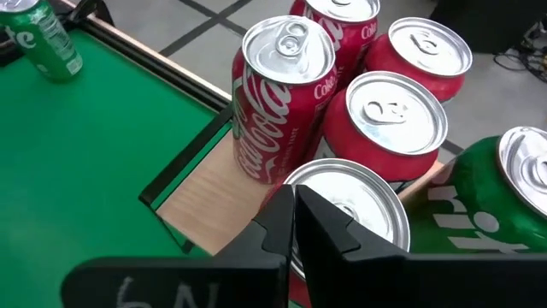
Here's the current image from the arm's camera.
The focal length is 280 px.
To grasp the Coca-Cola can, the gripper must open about 54 mm.
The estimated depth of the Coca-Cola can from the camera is 147 mm.
